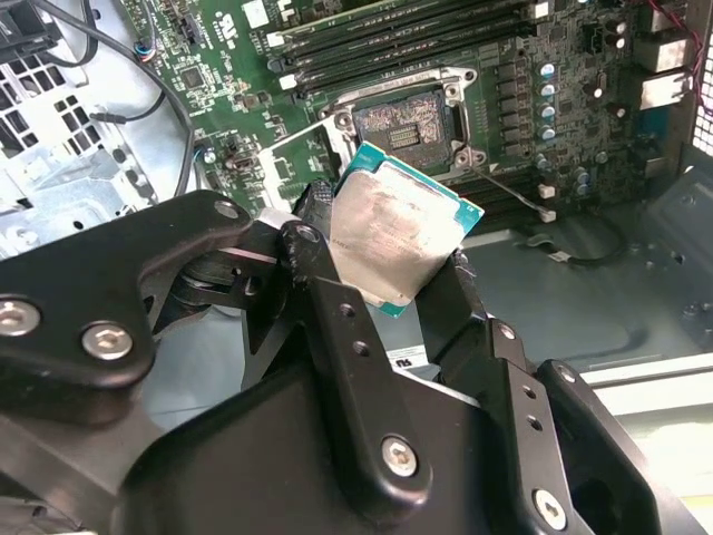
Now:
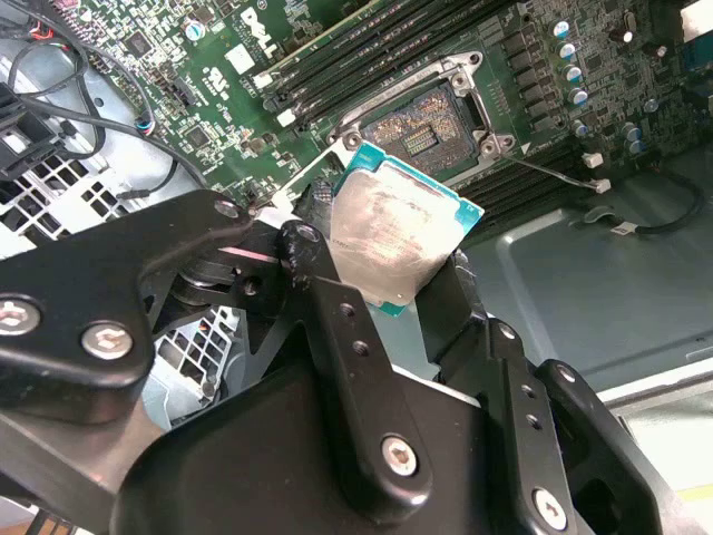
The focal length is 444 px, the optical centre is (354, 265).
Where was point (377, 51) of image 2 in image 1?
[386, 44]
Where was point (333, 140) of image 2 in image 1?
[325, 116]
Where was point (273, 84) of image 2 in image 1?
[282, 46]
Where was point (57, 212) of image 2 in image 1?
[26, 113]
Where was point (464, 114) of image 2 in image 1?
[448, 122]
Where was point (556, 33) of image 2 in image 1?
[542, 73]
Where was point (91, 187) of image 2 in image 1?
[66, 99]
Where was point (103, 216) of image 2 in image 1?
[72, 132]
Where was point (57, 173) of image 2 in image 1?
[33, 74]
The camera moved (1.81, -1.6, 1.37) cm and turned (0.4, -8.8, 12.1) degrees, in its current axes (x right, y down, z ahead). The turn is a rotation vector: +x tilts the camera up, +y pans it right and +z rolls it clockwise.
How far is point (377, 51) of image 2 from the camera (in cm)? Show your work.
Same point in image 1: (386, 44)
Lens distortion: small
With the camera's turn undone = (386, 44) rotated by (-0.4, 8.8, -12.1) degrees = (407, 36)
Parallax in x = 407 - 377 = 30 px
Pixels from centre = 407 - 354 = 53 px
Depth = (focal length * move right - pixels from centre * move ahead) / parallax = (444 * 1.81 - 53 * 1.37) / 30 = (803.64 - 72.61) / 30 = 731.03 / 30 = 24.4 cm
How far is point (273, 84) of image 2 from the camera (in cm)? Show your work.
Same point in image 1: (282, 46)
Lens distortion: small
With the camera's turn undone = (282, 46) rotated by (-0.4, 8.8, -12.1) degrees = (308, 67)
Parallax in x = 308 - 273 = 35 px
Pixels from centre = 308 - 354 = -46 px
Depth = (focal length * move right - pixels from centre * move ahead) / parallax = (444 * 1.81 - (-46) * 1.37) / 35 = (803.64 - (-63.02)) / 35 = 866.66 / 35 = 24.8 cm
